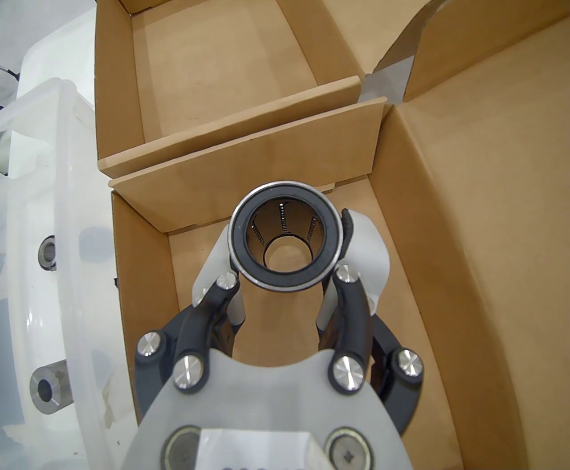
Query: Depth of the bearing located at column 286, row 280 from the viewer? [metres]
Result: 0.093 m.
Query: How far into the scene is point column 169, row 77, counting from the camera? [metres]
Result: 0.249 m.
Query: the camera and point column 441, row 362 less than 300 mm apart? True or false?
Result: True.
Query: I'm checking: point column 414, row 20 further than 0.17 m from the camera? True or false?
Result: False.
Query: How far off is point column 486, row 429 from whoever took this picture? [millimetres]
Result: 110 mm.
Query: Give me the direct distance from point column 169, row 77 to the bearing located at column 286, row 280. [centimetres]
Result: 28.8 cm.
